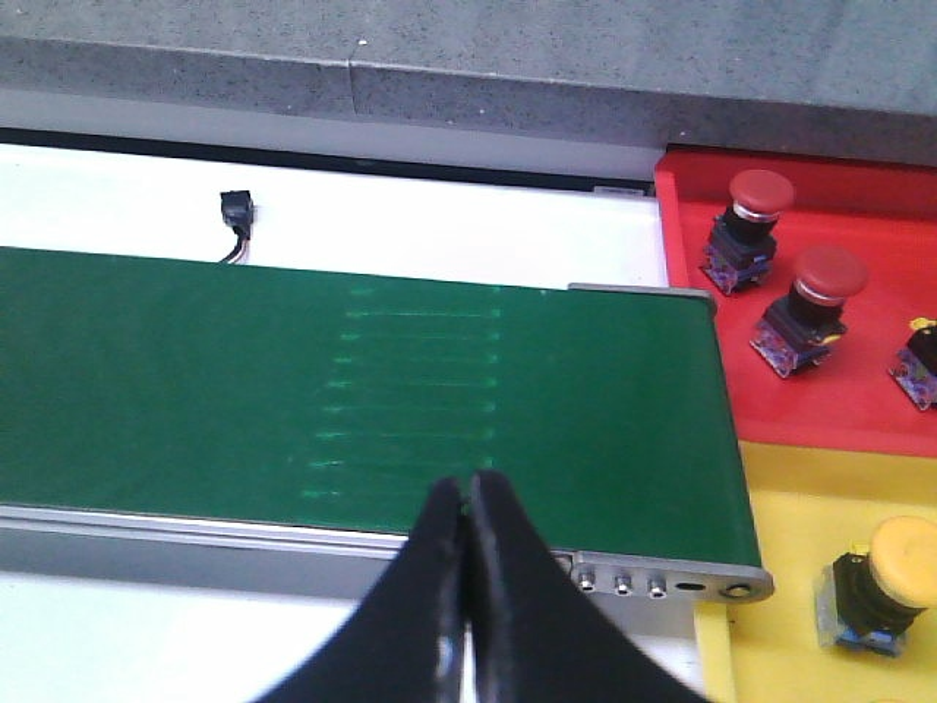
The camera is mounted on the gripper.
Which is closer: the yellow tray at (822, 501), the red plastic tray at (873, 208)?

yellow tray

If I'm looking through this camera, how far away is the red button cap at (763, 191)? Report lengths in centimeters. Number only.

43.1

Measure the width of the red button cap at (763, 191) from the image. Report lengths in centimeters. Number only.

3.6

